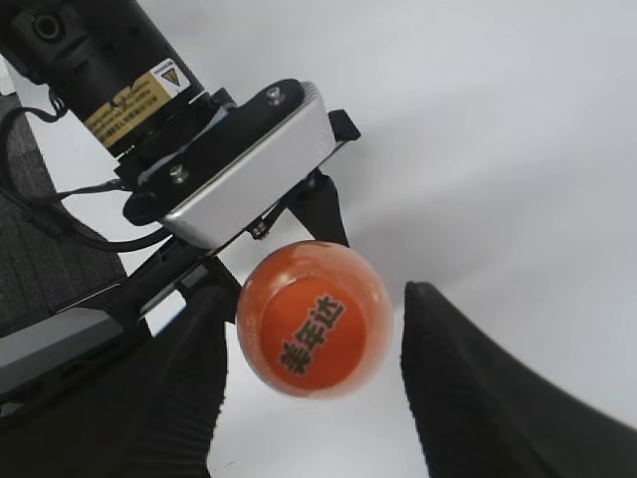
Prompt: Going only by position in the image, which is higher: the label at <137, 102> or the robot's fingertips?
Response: the label at <137, 102>

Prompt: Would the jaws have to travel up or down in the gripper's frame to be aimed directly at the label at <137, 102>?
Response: up

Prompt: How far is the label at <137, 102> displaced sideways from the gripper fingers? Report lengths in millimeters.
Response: left by 77 mm

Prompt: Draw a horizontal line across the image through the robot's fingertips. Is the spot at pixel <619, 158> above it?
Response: yes

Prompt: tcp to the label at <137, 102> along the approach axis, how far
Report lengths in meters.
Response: approx. 0.122 m

